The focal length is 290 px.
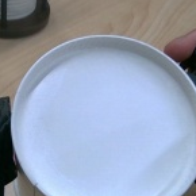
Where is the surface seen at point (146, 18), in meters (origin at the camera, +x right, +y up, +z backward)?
(0.068, 0.113, -0.432)

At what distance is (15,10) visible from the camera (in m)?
0.33

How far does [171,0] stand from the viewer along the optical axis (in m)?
0.48

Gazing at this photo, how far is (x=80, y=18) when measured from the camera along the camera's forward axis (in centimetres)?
39.4

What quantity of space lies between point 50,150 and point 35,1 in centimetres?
31.5

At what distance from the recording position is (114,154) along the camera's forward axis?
8.3 cm

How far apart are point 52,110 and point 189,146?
4.1 cm

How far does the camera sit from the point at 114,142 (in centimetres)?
8.4

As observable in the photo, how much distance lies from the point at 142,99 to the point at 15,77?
0.23 metres

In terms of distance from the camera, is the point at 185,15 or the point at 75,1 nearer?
the point at 75,1

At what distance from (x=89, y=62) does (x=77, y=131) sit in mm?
23

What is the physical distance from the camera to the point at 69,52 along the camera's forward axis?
92mm

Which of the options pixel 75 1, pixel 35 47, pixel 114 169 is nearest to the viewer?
pixel 114 169

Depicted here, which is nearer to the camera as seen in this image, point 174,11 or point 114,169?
point 114,169

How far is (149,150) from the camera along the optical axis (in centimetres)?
8.4

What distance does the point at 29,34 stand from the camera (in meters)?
0.34

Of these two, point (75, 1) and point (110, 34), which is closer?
point (110, 34)

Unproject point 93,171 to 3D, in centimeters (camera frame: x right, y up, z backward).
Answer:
(-0.1, -2.0, -8.0)

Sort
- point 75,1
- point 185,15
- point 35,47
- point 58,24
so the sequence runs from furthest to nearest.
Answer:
1. point 185,15
2. point 75,1
3. point 58,24
4. point 35,47

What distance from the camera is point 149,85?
9.3 cm

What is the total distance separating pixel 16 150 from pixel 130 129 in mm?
33

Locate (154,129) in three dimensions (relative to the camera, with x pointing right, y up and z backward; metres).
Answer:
(0.016, -0.009, -0.088)
